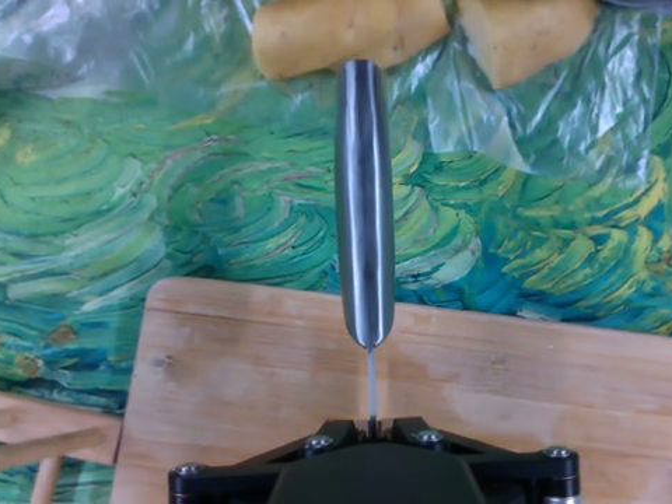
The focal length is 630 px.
### Using depth, how far is point (x=321, y=368) from point (x=160, y=307)? (Unit: cm) Roughly is fine.
The vector from point (x=321, y=368) to point (x=160, y=307) has a length of 8 cm.

### From this vantage point, how far off is point (x=104, y=150)? (Unit: cm) Roughly is fine.
The distance from the camera to point (x=104, y=150) is 35 cm.

### Checking: how far is point (x=541, y=248) from point (x=536, y=137)? (Unit: cm) Roughly is fine.
Going straight from point (x=541, y=248) to point (x=536, y=137) covers 6 cm.

### Checking: how far is point (x=321, y=368) from my camera right now? (Unit: cm) Roughly is fine.
In this image, the depth of point (x=321, y=368) is roughly 31 cm.

